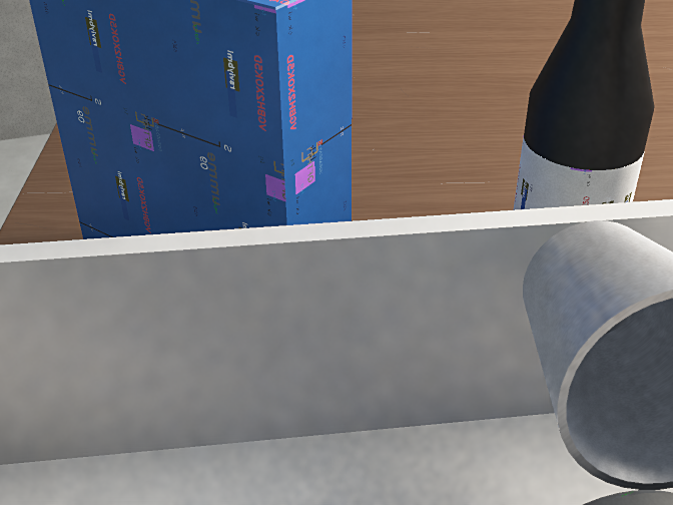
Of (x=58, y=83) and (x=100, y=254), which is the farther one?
(x=58, y=83)

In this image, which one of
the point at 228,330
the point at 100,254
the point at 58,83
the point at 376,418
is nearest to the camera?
the point at 100,254

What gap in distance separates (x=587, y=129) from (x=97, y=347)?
0.243 meters

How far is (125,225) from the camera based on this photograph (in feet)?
1.547

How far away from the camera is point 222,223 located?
0.418 m

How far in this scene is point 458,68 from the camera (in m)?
0.781

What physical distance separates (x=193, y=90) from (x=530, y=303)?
0.588 feet

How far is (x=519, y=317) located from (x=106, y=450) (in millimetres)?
206

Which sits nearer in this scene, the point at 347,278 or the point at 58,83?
the point at 347,278

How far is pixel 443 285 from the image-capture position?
36.2 centimetres

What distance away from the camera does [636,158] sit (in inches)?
15.80

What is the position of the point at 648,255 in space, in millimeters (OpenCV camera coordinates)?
(110, 1, 290)

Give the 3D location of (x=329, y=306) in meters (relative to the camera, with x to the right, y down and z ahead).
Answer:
(-0.003, 0.023, 0.362)

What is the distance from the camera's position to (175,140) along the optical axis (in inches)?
16.03

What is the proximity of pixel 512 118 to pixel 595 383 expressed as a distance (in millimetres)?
402

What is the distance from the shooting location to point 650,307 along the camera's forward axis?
346 millimetres

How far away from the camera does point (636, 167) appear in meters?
0.406
